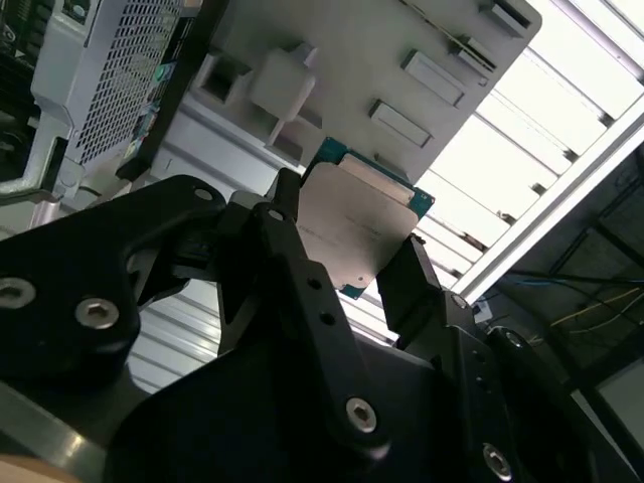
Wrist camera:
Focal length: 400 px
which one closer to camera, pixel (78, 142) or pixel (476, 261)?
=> Pixel (78, 142)
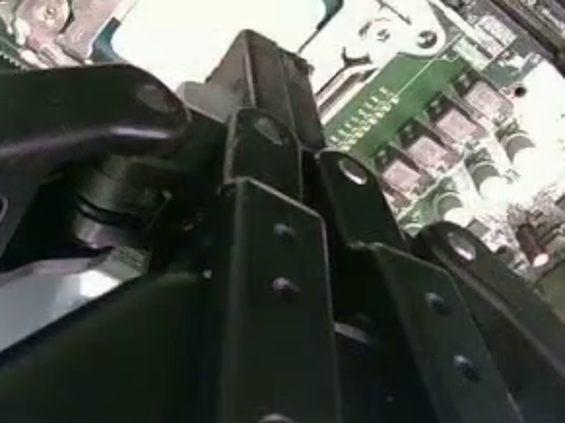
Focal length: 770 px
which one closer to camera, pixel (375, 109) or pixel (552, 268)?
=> Pixel (375, 109)
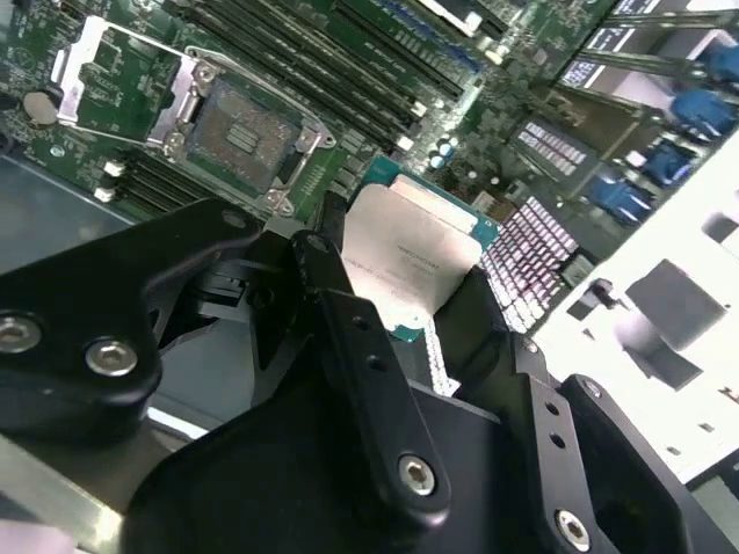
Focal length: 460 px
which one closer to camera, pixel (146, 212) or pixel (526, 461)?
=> Pixel (526, 461)
